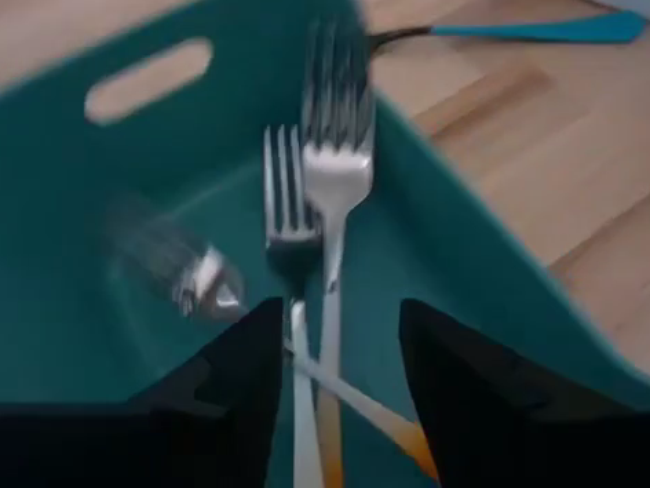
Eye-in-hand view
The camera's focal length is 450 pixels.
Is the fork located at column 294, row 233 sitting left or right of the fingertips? left
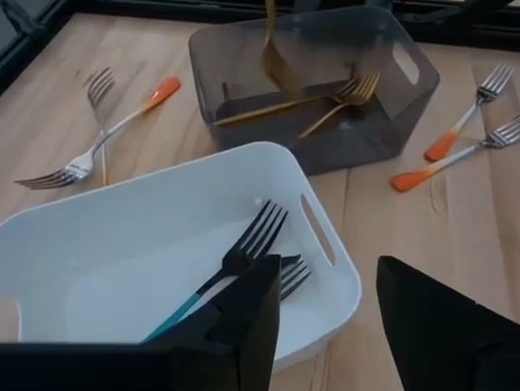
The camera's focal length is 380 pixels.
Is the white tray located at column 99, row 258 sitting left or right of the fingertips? left
